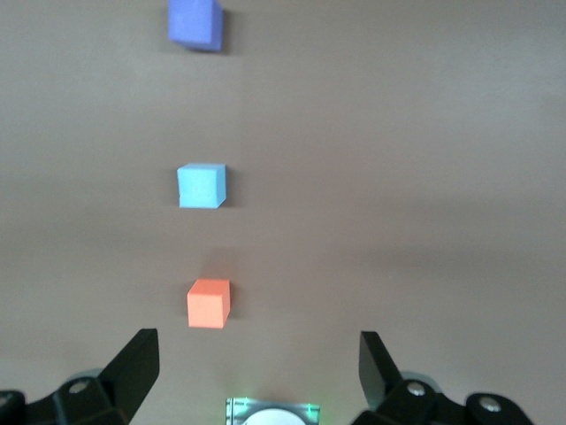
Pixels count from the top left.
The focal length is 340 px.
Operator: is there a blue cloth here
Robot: No
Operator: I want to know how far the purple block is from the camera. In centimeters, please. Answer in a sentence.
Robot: The picture puts the purple block at a depth of 46.5 cm.
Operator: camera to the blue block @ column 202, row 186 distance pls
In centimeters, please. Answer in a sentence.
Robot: The camera depth at the blue block @ column 202, row 186 is 52.3 cm.
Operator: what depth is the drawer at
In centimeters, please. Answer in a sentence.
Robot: The camera can't see the drawer from here.
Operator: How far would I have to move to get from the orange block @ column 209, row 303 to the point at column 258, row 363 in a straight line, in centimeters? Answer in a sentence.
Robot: The distance of the orange block @ column 209, row 303 from the point at column 258, row 363 is about 19.2 cm.
